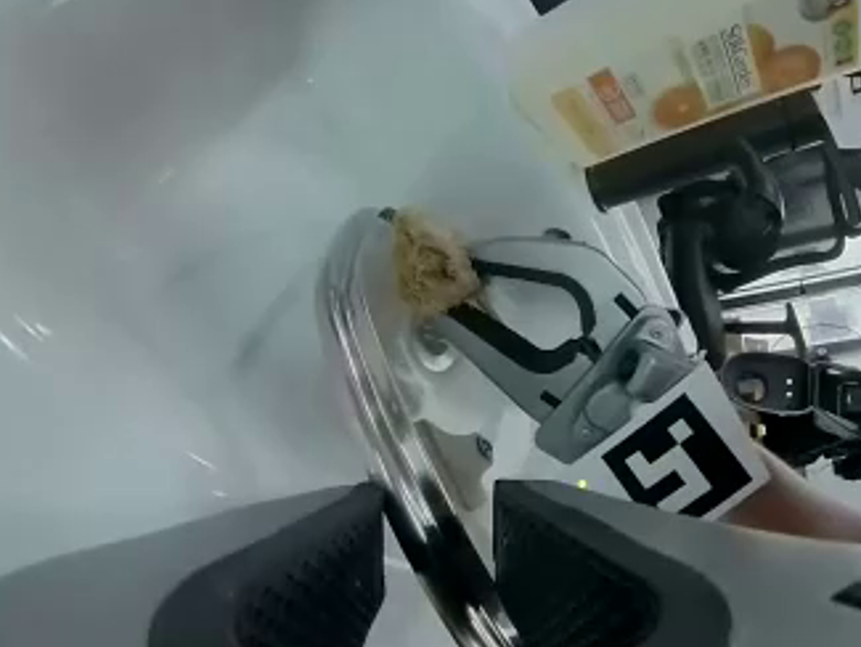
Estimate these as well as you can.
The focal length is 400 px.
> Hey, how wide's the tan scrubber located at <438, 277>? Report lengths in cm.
3.7 centimetres
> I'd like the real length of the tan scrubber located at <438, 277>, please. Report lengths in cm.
5.5 centimetres
